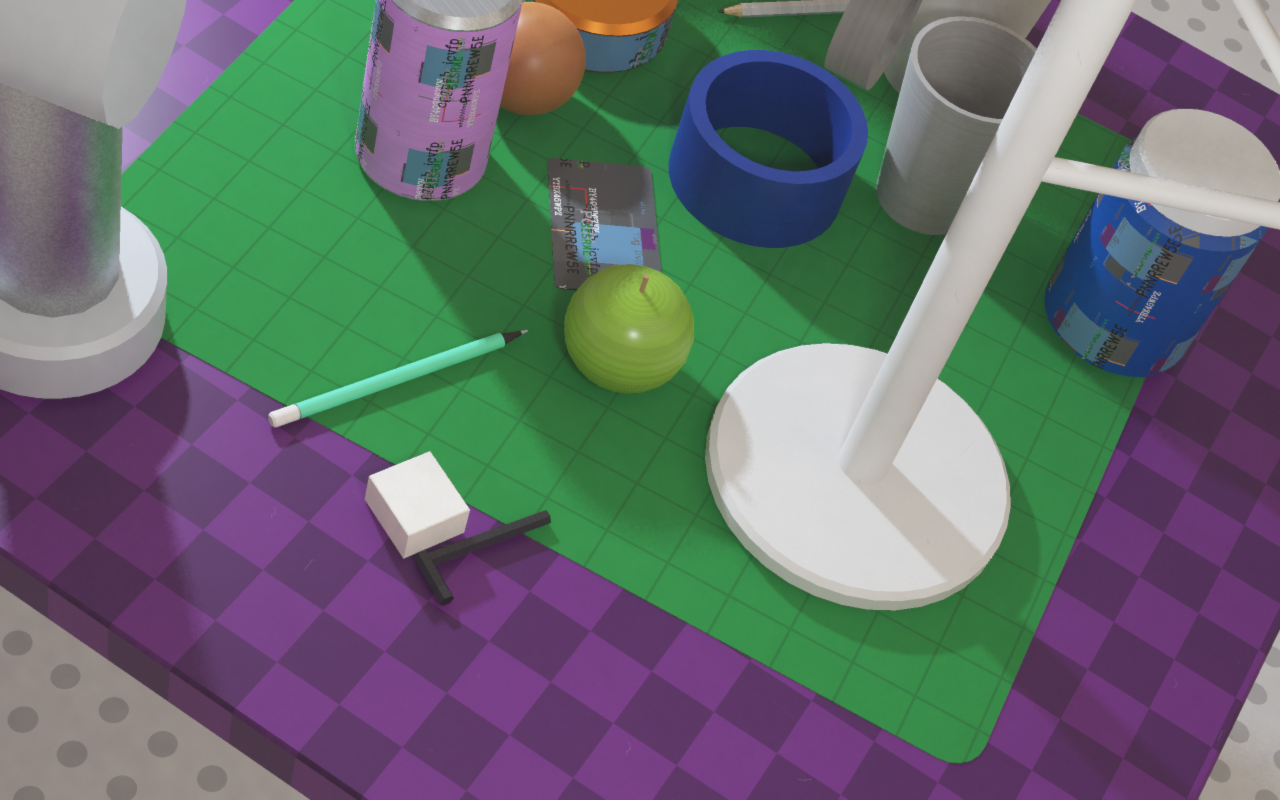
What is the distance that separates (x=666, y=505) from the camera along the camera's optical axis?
3.102 ft

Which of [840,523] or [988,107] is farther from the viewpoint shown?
[988,107]

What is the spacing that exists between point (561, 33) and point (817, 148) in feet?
0.496

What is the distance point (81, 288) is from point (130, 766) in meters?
1.002

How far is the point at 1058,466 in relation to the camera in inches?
39.70

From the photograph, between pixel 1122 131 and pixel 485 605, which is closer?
pixel 485 605

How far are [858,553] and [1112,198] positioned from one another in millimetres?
216

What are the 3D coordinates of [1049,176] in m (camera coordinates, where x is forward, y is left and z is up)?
(0.804, -0.158, 0.086)

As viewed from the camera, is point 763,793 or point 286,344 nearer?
point 763,793

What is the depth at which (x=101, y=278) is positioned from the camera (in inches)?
35.13

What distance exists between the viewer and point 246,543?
888 millimetres

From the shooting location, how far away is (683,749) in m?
0.872

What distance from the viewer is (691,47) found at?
1.133 metres

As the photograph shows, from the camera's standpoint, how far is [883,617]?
3.062 ft

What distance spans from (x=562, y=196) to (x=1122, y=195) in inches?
13.02

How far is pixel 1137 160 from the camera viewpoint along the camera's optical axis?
3.200 feet

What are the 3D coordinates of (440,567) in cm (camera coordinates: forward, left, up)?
(90.1, 8.6, -7.2)
